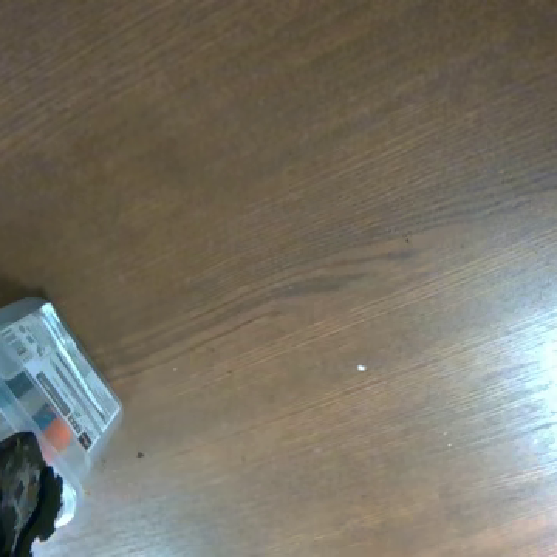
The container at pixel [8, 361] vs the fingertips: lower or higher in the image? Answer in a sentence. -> The container at pixel [8, 361] is higher in the image.
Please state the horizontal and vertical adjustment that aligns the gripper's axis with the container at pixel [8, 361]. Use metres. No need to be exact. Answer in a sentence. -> Move the gripper 0.16 meters to the left and 0.09 meters down.
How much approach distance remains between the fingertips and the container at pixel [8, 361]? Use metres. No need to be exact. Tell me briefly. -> About 0.16 meters.
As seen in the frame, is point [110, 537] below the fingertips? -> Yes.
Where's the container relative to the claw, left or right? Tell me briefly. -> My answer: left.
